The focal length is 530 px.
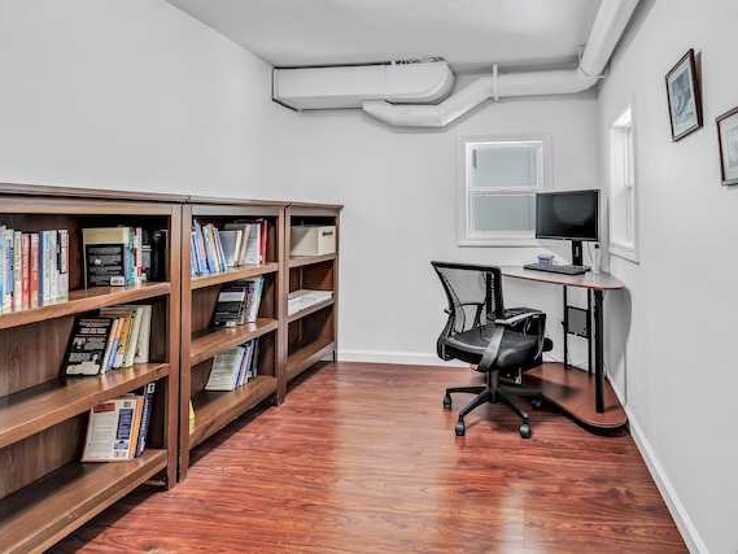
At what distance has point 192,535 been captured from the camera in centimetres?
201

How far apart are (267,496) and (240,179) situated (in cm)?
231

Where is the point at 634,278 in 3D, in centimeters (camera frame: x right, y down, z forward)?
(145, 1, 289)

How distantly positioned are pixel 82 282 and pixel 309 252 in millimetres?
2047

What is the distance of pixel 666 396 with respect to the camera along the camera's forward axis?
2262mm

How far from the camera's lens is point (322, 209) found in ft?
13.7

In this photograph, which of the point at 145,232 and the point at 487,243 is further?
the point at 487,243

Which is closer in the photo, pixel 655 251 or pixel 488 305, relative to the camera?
pixel 655 251

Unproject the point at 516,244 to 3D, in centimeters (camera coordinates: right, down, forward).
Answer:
(120, -26, 430)

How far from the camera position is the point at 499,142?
432 cm

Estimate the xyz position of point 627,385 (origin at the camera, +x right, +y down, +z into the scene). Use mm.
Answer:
(1528, 645, 3136)

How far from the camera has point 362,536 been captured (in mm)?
2014

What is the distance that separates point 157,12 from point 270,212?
1.26 meters

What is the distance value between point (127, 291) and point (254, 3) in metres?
1.94

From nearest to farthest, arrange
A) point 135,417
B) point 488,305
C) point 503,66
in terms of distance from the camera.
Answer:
1. point 135,417
2. point 488,305
3. point 503,66

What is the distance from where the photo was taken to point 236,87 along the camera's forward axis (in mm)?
3752

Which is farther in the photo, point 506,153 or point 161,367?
point 506,153

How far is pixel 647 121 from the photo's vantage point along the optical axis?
102 inches

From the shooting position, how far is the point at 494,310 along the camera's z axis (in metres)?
3.03

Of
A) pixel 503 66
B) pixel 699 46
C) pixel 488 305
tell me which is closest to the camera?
pixel 699 46

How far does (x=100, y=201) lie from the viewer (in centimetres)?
193

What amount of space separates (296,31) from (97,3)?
1.34 metres

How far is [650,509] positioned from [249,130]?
3398 millimetres
